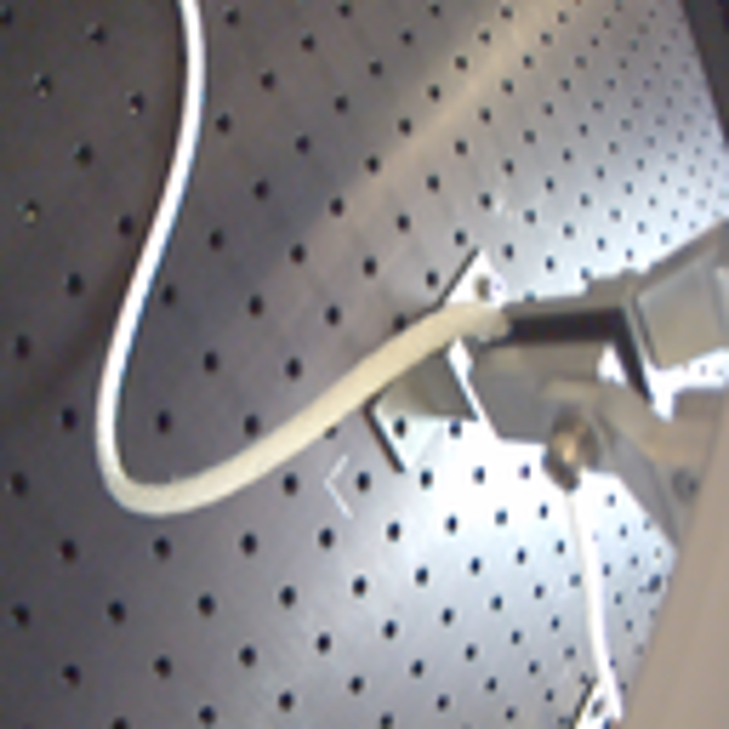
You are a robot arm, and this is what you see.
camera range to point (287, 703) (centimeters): 23.8
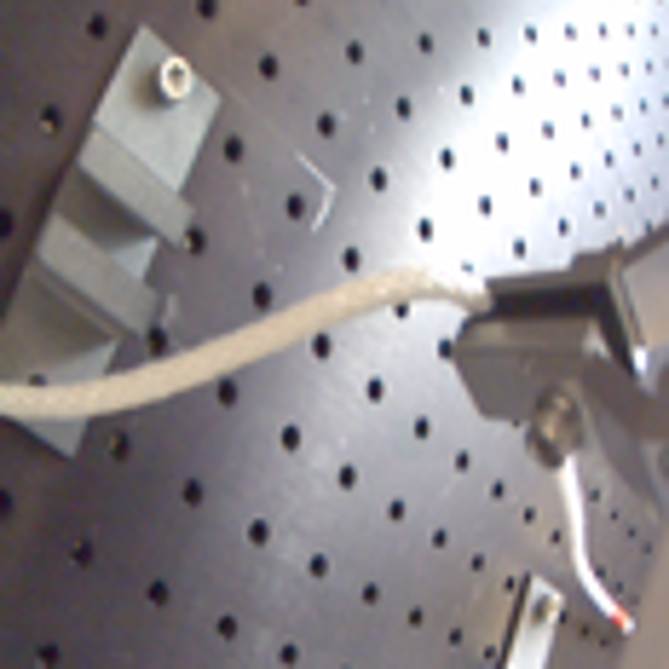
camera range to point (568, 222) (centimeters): 27.0
